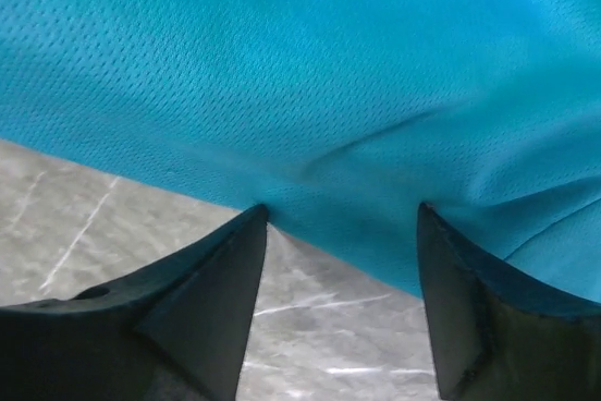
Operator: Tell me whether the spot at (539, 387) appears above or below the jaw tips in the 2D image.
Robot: Below
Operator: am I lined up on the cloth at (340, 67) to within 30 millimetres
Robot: No
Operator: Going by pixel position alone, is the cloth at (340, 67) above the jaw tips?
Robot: Yes
